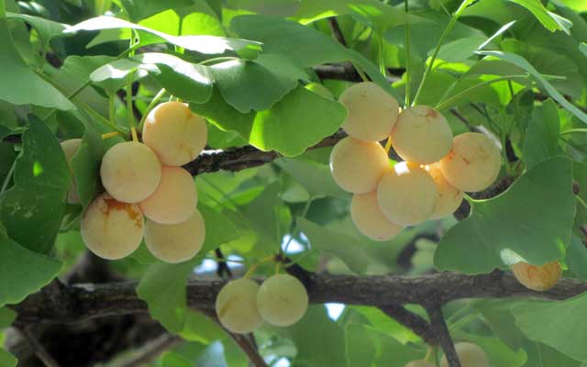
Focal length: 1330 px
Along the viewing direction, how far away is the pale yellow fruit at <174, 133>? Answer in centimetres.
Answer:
51.3 centimetres
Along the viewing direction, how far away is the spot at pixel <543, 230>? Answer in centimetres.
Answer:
52.7 centimetres
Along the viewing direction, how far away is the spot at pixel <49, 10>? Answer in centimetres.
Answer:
67.1 centimetres
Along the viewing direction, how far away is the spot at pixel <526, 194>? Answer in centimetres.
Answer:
53.2 centimetres
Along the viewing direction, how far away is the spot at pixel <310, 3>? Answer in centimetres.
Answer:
52.2 centimetres
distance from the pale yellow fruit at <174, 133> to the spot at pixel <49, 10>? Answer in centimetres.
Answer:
18.9 centimetres
